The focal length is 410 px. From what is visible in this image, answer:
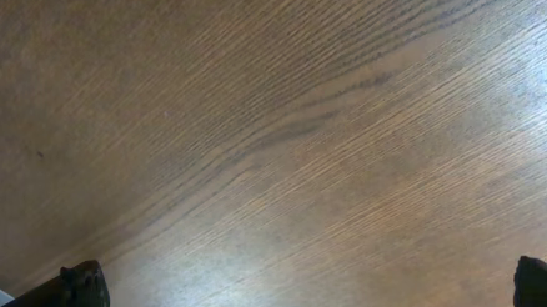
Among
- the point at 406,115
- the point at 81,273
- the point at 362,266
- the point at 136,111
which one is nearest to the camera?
the point at 81,273

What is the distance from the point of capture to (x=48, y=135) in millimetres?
266

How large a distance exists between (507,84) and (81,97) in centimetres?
24.5

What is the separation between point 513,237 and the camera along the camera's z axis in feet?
0.880

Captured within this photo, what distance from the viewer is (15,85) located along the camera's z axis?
0.815 ft

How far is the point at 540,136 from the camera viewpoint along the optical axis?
22.5 centimetres

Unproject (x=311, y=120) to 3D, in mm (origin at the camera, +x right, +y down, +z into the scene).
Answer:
(23, -20, 237)

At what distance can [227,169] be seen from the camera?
26.4 centimetres

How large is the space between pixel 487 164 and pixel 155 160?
20.8 centimetres

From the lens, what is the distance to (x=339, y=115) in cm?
23.3

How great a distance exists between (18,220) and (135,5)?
0.198 m

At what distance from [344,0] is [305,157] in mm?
98

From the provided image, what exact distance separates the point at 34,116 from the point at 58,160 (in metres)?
0.033

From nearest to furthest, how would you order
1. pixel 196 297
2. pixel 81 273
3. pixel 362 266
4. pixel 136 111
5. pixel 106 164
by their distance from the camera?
1. pixel 81 273
2. pixel 136 111
3. pixel 106 164
4. pixel 362 266
5. pixel 196 297

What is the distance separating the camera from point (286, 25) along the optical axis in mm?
208

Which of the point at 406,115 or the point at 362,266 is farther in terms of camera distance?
the point at 362,266

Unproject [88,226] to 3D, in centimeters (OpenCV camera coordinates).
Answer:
(-13.5, 5.3, 30.7)

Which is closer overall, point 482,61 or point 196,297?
point 482,61

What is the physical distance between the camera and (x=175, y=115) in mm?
246

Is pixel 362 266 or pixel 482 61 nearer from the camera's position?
pixel 482 61

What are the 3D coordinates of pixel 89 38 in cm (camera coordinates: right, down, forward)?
(-10.1, -6.4, 22.6)

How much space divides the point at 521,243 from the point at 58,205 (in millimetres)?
326

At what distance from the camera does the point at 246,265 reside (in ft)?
1.023
